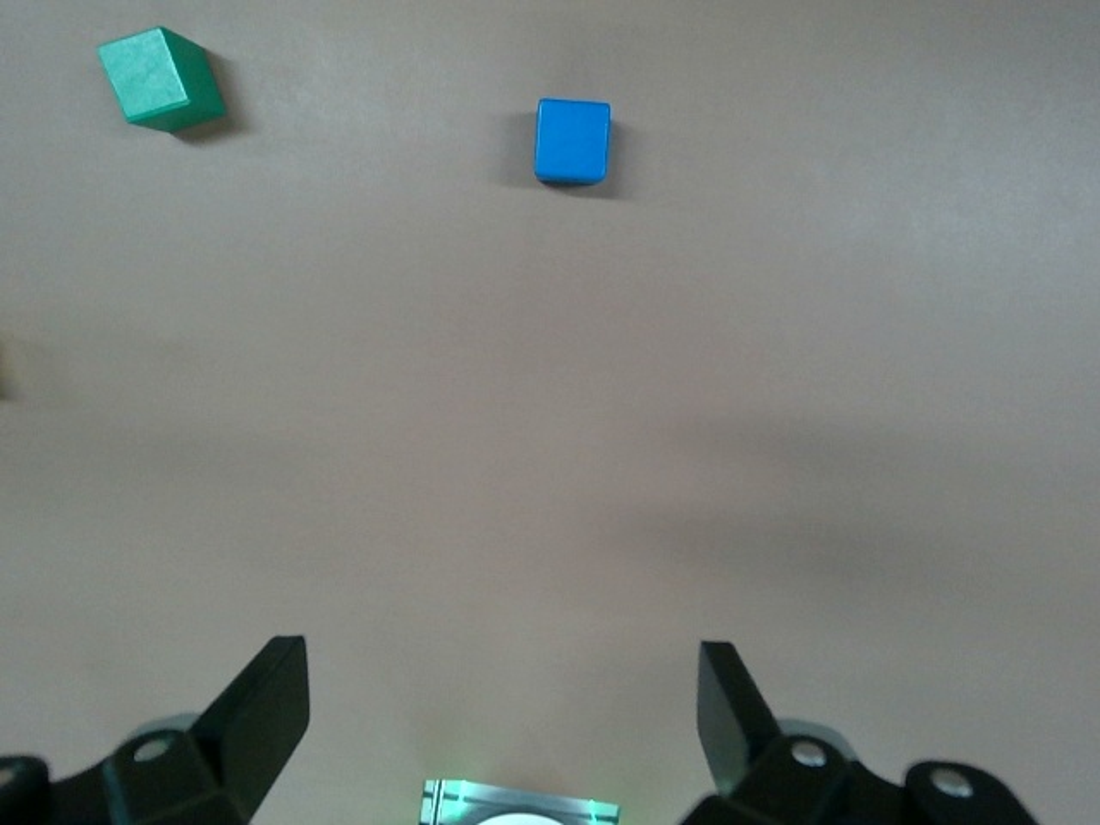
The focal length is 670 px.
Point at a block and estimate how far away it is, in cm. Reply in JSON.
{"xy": [158, 73], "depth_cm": 44.2}
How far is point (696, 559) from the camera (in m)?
0.586
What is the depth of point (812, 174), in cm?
49.8
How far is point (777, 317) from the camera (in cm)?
52.8
